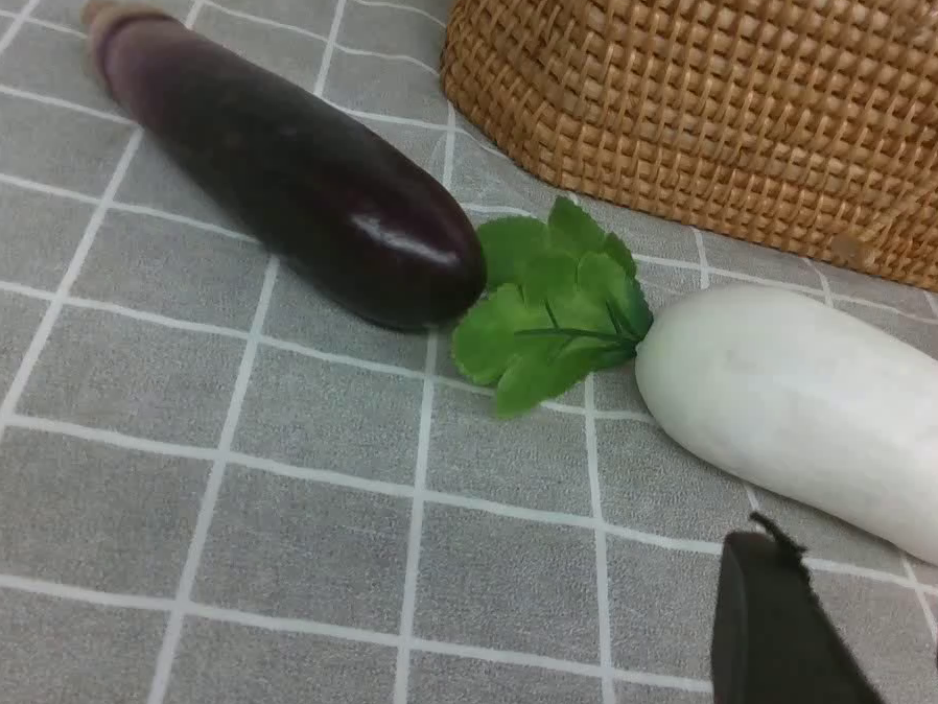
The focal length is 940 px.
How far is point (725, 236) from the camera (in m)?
0.33
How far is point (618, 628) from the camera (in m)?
0.23
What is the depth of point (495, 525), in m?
0.24
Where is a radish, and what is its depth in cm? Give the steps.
Position in the image: (842, 422)
Endpoints: (819, 508), (895, 338)
Apparent size = √((895 − 819)² + (508 − 338)²) = 186 px
Physical size ≈ 5.1 cm
Depth = focal length × physical size ÷ apparent size = 940 × 5.1 ÷ 186 = 25.8 cm
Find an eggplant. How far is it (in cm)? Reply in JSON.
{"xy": [287, 171], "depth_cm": 25.0}
